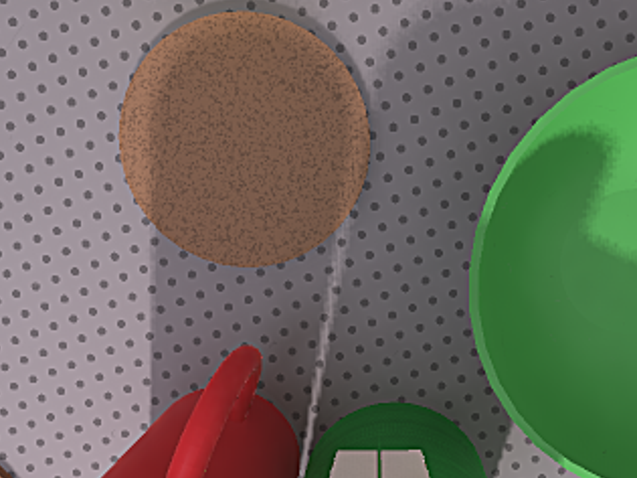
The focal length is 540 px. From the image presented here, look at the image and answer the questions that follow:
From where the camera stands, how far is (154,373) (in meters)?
0.24

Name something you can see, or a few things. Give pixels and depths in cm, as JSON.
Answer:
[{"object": "coaster", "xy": [243, 138], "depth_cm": 22.3}]

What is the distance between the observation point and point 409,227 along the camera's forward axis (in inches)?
8.75

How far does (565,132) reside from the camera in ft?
0.60

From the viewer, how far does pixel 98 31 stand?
0.23 meters

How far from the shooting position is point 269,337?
23.5 centimetres
